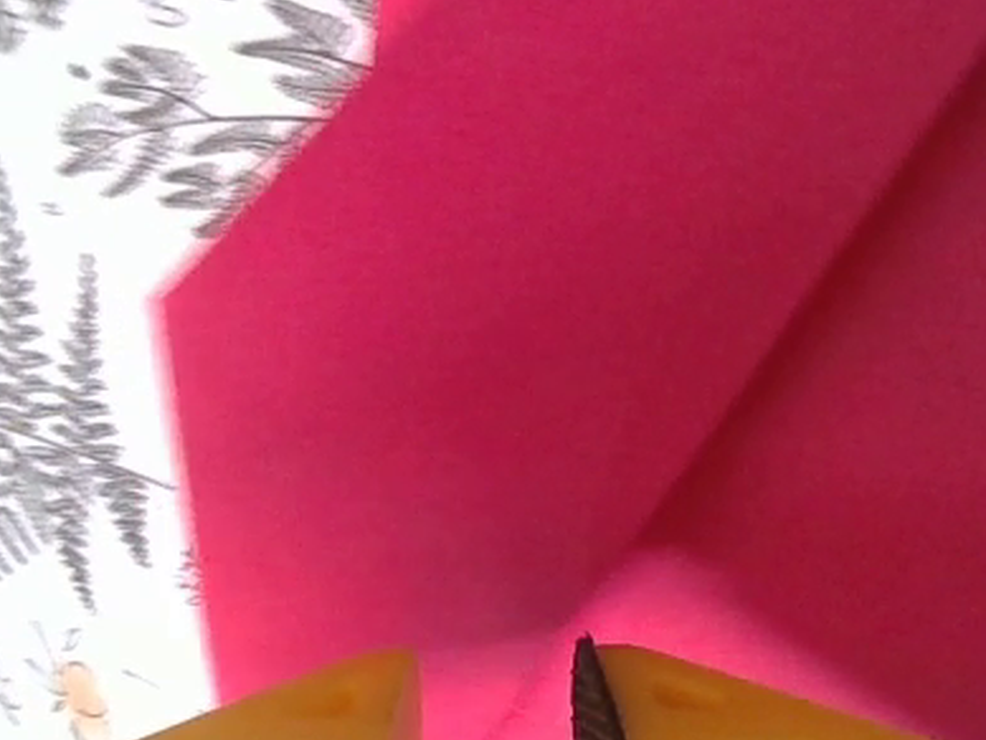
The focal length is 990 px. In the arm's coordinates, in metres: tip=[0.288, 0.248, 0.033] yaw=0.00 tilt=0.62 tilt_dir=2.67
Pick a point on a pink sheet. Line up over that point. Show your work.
Pink sheet: pixel (779, 97)
Where the gripper would land: (569, 632)
Gap right in the image ≈ 0.019 m
Gap up in the image ≈ 0.055 m
Image right, in the arm's axes = (cos(yaw), sin(yaw)) = (cos(0.00), sin(0.00)) = (1.000, 0.000)
Image up, in the arm's axes = (-sin(yaw), cos(yaw)) = (0.000, 1.000)
Move = gap right * image right + gap up * image up = 0.019 * (1.000, 0.000) + 0.055 * (0.000, 1.000) = (0.019, 0.055) m
Target = tip + move = (0.288, 0.248) + (0.019, 0.055) = (0.307, 0.303) m
Distance to move = sqrt(0.019^2 + 0.055^2) = 0.058 m
Lined up before the move (within 0.02 m)? 0.058 >= 0.02, so no
